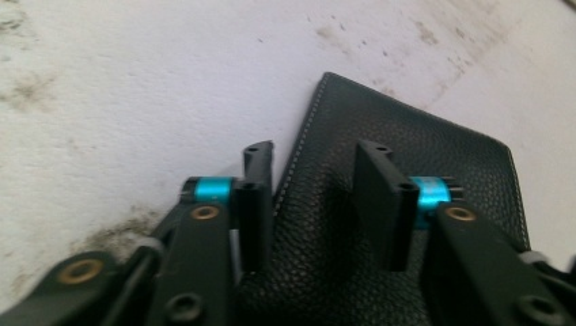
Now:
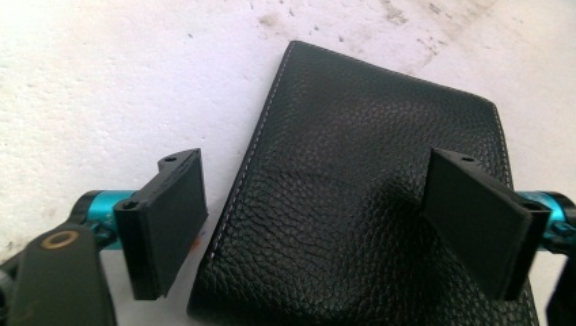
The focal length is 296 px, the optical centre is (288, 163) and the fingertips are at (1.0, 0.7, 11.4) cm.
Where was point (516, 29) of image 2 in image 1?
[528, 55]
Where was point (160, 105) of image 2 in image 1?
[241, 98]
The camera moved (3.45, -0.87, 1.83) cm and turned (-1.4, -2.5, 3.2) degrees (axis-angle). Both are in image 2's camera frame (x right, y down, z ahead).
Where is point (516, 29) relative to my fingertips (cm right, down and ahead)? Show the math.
In image 1: (528, 55)
Lens distortion: small
Corrected for the turn = (528, 55) rotated by (1.4, 2.5, -3.2) degrees = (546, 28)
Disparity in x = 546 - 516 = 30 px
Pixels from centre = 546 - 288 = 258 px
Depth = (focal length × move right - pixels from centre × move ahead) / disparity = (296 × 3.45 - 258 × 1.83) / 30 = (1021.2 - 472.14) / 30 = 549.06 / 30 = 18.3 cm
Right of the camera ≈ 14.3 cm
Down from the camera ≈ -8.4 cm
From the fingertips = (right, down, depth) - fingertips = (14.3, -8.4, 18.3) - (1.0, 0.7, 11.4) = (13.3, -9.1, 6.9) cm
Is that point where the fingertips would close? no
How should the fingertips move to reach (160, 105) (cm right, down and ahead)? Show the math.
In image 1: (241, 98)
Lens distortion: small
Corrected for the turn = (241, 98) rotated by (1.4, 2.5, -3.2) degrees = (250, 93)
Disparity in x = 250 - 160 = 90 px
Pixels from centre = 250 - 288 = -38 px
Depth = (focal length × move right - pixels from centre × move ahead) / disparity = (296 × 3.45 - (-38) × 1.83) / 90 = (1021.2 - (-69.54)) / 90 = 1090.74 / 90 = 12.1 cm
Right of the camera = (x - centre x) × depth / focal length = (160 - 288) × 12.1 / 296 = -5.2 cm
Down from the camera = (y - centre y) × depth / focal length = (105 - 163) × 12.1 / 296 = -2.4 cm
From the fingertips = (right, down, depth) - fingertips = (-5.2, -2.4, 12.1) - (1.0, 0.7, 11.4) = (-6.2, -3.1, 0.7) cm
Is that point where the fingertips would close? no
